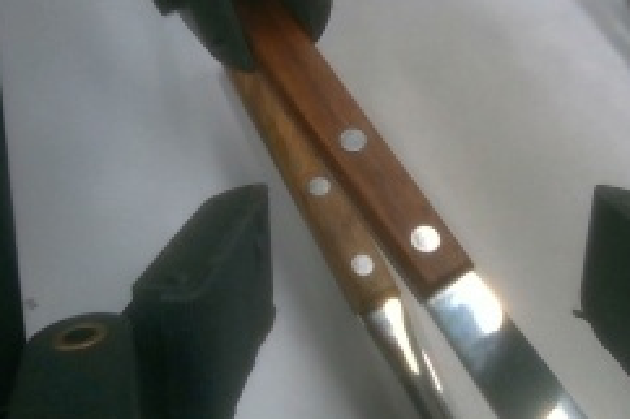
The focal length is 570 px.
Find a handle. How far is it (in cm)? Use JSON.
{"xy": [428, 256], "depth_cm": 9.3}
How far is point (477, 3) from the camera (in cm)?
22.7
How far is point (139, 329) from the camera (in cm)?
6.7
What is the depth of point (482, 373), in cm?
8.8
